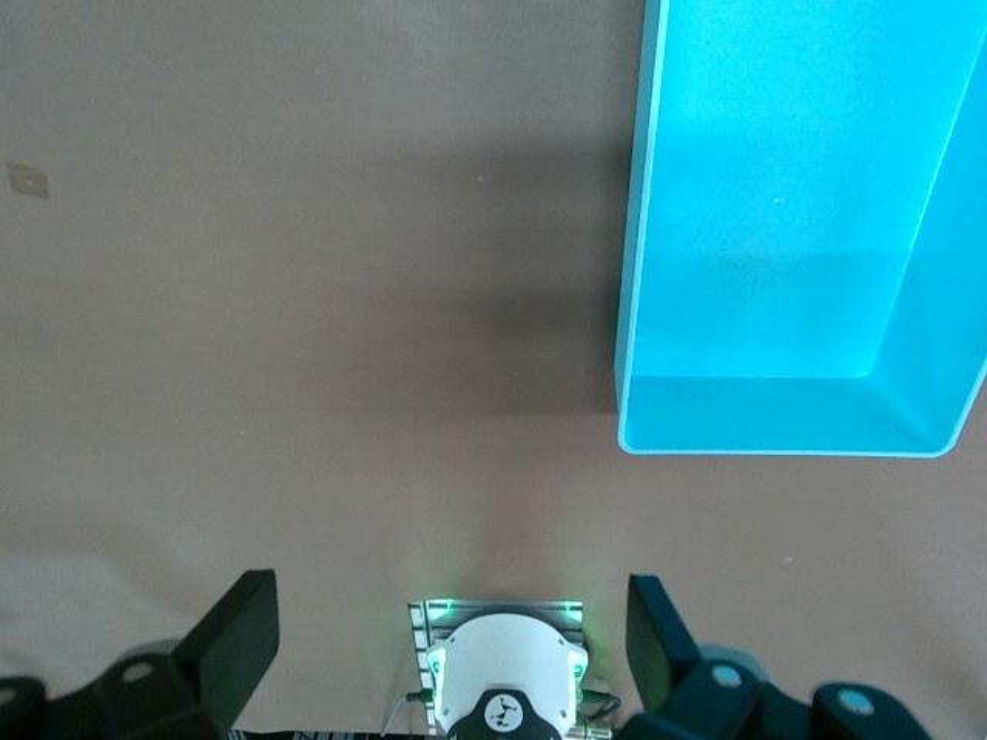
1. Are the gripper fingertips closer than 0.3 m to the turquoise bin at 804,293?
No.
